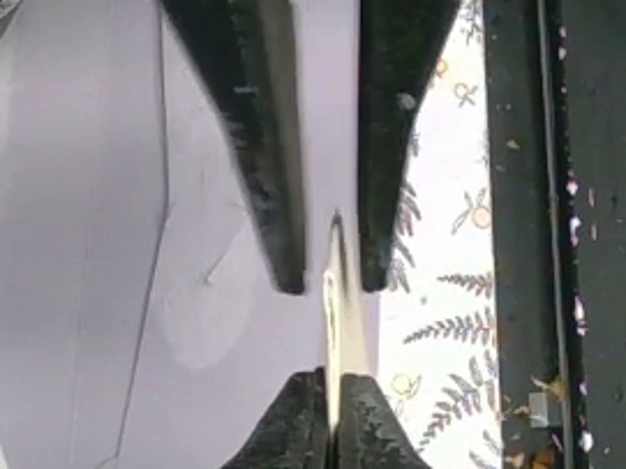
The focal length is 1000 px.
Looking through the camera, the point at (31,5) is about 15.1 in away.
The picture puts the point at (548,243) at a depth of 15.9 in.
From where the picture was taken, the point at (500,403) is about 15.4 in away.
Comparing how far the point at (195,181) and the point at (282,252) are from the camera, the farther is the point at (195,181).
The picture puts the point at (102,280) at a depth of 14.5 in.
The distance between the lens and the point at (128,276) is 14.5 in.
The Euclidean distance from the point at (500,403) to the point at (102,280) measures 6.3 in.
